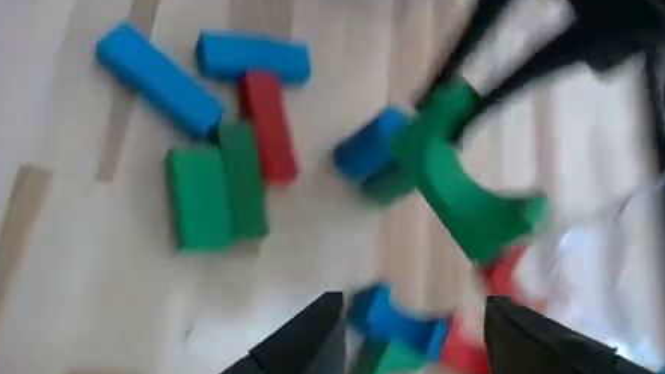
### what correction lines the end effector up with the red bar at (261, 89)? horizontal and vertical
0.089 metres left, 0.029 metres up

### what correction lines the end effector up with the green block at (237, 136)? horizontal and vertical
0.100 metres left, 0.003 metres up

### How deep is the green block at (237, 136) relative to the fingertips, in the gripper's pointing direction?
0.212 metres

### How far should I advance the hand so its fingertips are level with the red bar at (261, 89)?
0.239 metres

